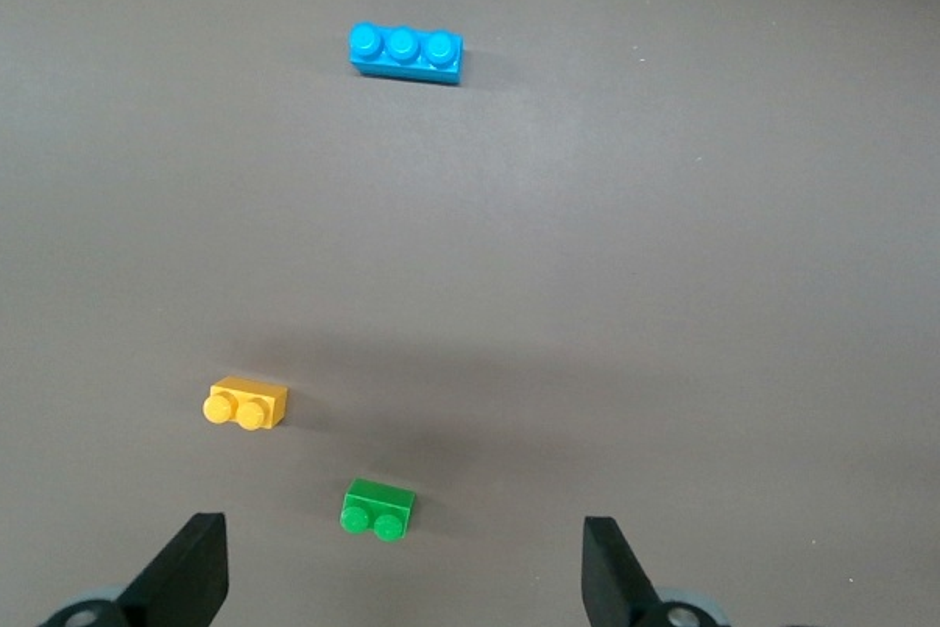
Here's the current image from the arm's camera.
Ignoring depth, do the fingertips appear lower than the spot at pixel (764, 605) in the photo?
No.
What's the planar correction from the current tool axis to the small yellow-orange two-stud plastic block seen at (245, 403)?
It's 17.3 centimetres to the left and 6.4 centimetres down.
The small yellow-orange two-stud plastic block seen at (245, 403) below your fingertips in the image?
No.
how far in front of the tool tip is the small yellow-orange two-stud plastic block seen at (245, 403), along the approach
38.1 centimetres in the pointing direction.
